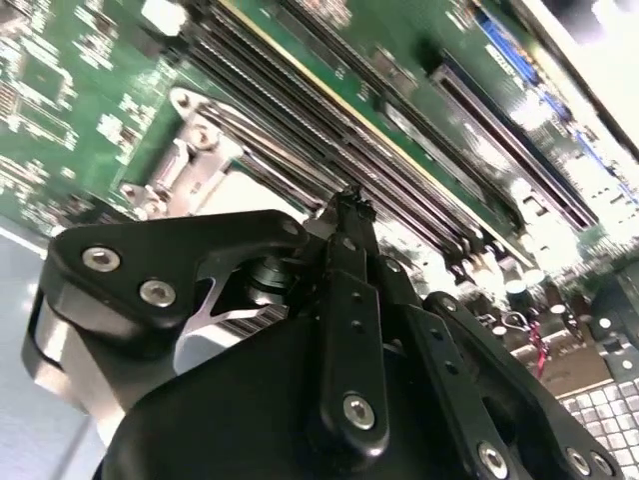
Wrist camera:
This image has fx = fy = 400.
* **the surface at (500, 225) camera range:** 14 centimeters.
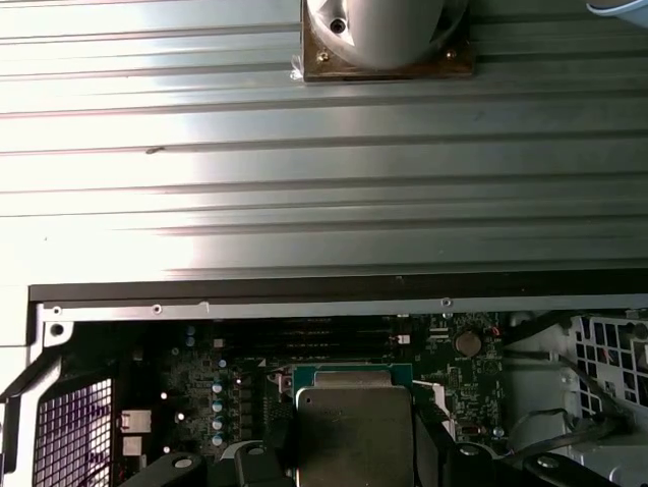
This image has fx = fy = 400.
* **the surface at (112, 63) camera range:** 40 centimeters.
